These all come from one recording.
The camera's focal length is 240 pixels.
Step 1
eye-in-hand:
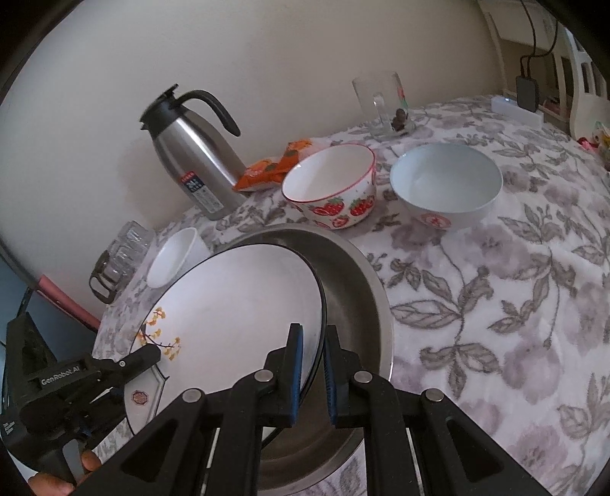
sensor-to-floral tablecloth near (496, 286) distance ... 15.3 centimeters
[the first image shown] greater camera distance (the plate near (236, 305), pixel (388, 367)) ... the plate near (236, 305)
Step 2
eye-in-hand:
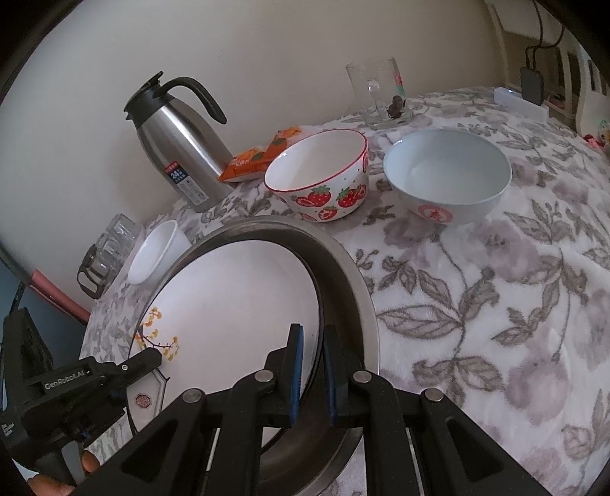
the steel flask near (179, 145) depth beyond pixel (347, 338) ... 19.0 centimeters
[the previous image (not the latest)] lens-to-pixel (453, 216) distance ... 15.7 centimeters
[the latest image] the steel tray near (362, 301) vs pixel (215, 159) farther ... pixel (215, 159)
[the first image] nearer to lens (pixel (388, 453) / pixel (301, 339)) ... pixel (388, 453)
